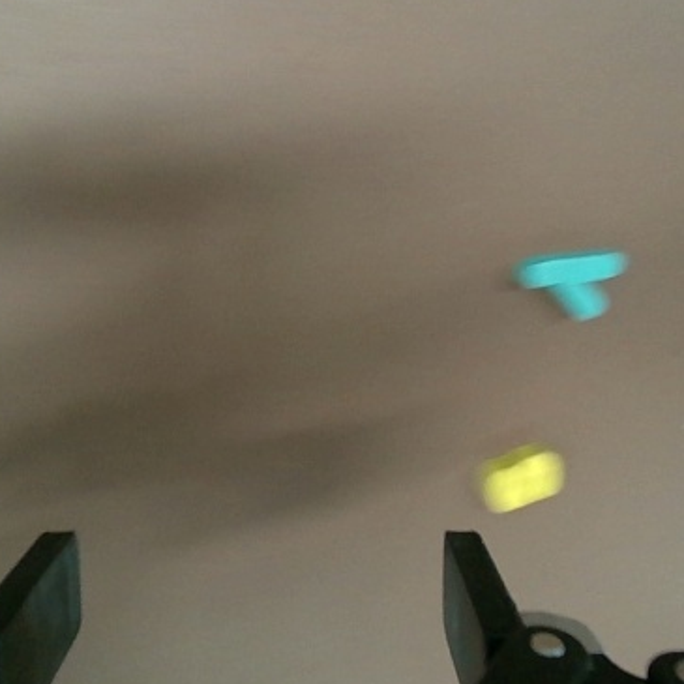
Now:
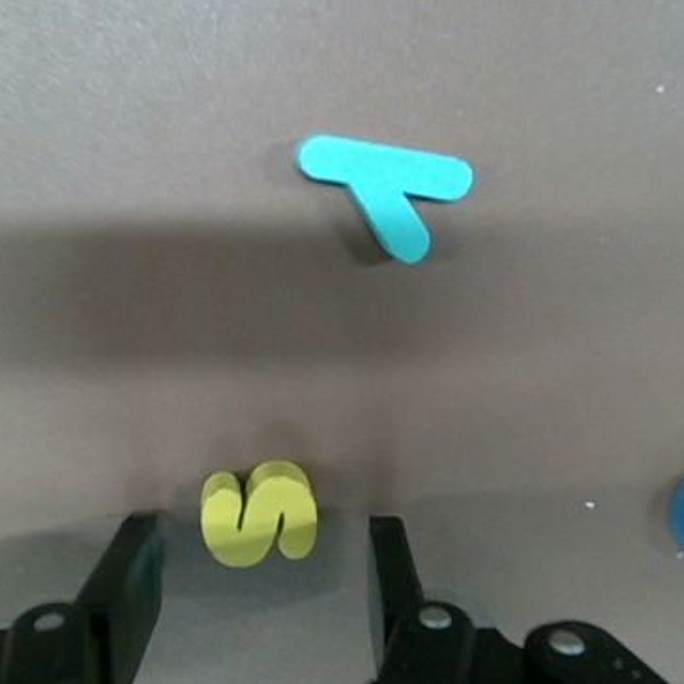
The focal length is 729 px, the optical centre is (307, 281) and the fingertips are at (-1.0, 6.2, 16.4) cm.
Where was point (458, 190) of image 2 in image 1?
[620, 269]
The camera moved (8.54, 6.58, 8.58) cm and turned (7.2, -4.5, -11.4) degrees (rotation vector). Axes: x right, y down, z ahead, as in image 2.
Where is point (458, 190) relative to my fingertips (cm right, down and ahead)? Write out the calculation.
In image 1: (620, 269)
Lens distortion: small
Corrected for the turn = (620, 269) rotated by (-7.2, 4.5, 11.4) degrees = (681, 433)
Parallax in y = 433 - 190 = 243 px
Pixels from centre = 433 - 281 = 152 px
Depth = (focal length × move down - pixels from centre × move ahead) / parallax = (729 × 6.58 - 152 × 8.58) / 243 = (4796.82 - 1304.16) / 243 = 3492.66 / 243 = 14.4 cm
Right of the camera = (x - centre x) × depth / focal length = (458 - 307) × 14.4 / 729 = 3.0 cm
Down from the camera = (y - centre y) × depth / focal length = (190 - 281) × 14.4 / 729 = -1.8 cm
From the fingertips = (right, down, depth) - fingertips = (3.0, -1.8, 14.4) - (-1.0, 6.2, 16.4) = (4.0, -8.0, -2.0) cm
Between the fingers? no
